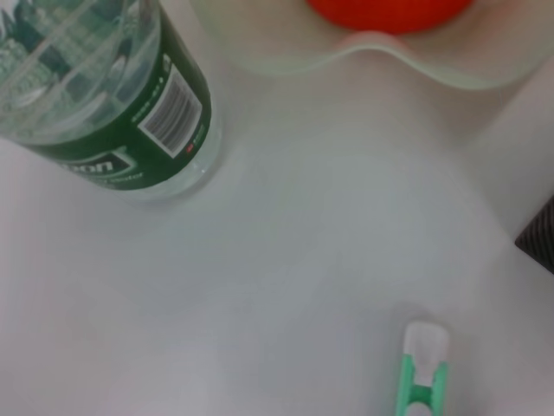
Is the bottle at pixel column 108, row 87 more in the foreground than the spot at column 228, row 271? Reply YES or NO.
YES.
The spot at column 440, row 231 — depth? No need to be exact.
Approximately 20 cm.
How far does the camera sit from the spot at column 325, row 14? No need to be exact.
Approximately 21 cm.
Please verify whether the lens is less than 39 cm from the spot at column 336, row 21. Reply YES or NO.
YES.
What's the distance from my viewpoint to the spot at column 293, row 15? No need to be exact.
Approximately 22 cm.
